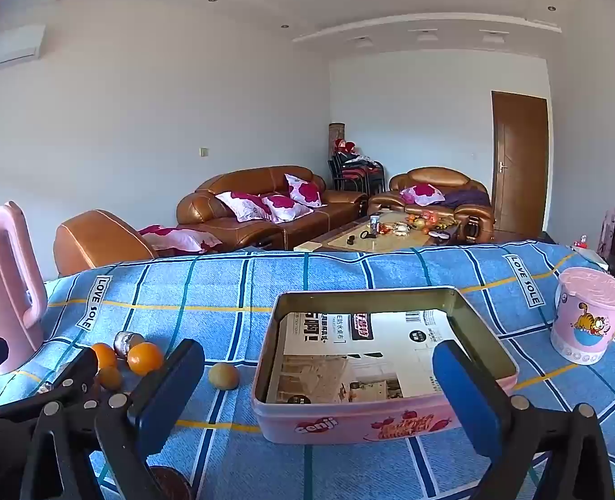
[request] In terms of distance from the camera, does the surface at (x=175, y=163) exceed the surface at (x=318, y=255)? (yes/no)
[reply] yes
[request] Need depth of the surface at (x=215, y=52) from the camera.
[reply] 2.3 m
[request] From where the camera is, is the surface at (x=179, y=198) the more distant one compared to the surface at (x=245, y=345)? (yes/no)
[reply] yes
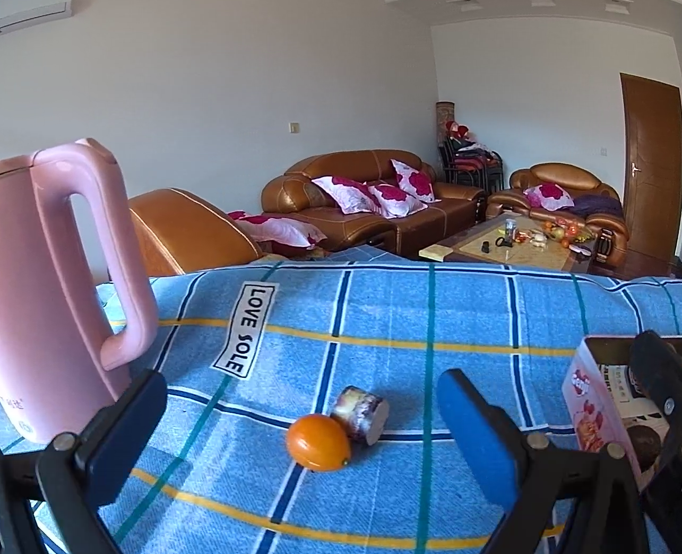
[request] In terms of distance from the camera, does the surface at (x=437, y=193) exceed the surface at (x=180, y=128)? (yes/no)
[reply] yes
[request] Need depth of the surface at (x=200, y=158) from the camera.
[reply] 2.0 m
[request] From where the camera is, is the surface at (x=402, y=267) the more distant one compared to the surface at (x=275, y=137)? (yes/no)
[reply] no
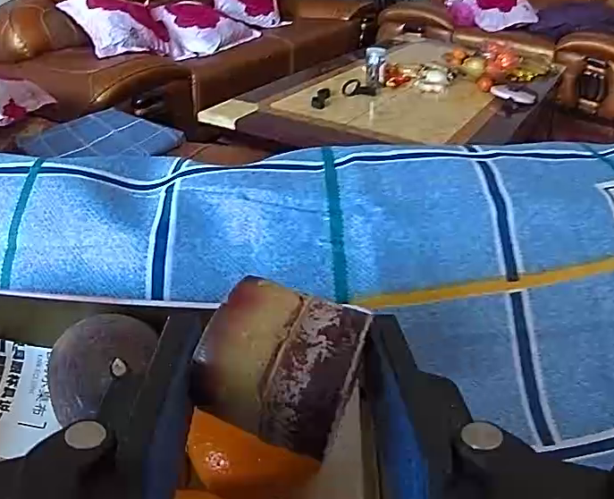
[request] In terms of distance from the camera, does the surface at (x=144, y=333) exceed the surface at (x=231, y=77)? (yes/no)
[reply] no
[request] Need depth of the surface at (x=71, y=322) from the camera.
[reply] 0.2 m
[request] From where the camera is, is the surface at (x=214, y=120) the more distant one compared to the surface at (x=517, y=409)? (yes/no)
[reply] yes
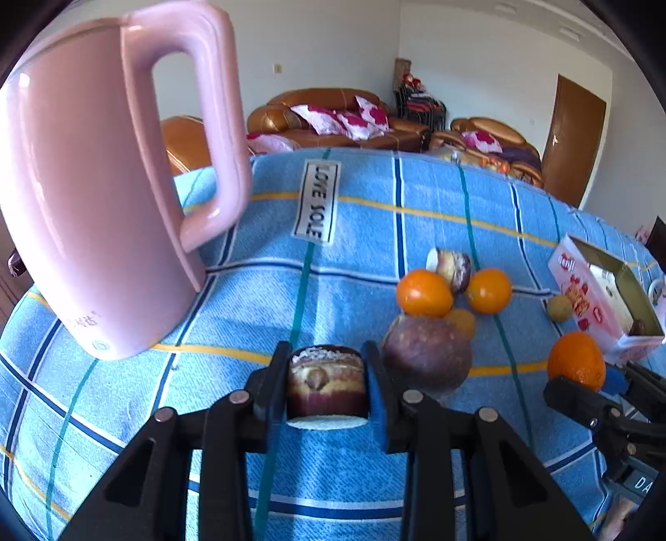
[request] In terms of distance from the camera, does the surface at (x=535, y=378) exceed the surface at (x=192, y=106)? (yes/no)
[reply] no
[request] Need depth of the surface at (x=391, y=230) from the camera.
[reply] 0.2 m
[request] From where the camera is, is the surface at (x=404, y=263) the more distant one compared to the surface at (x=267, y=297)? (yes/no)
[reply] yes
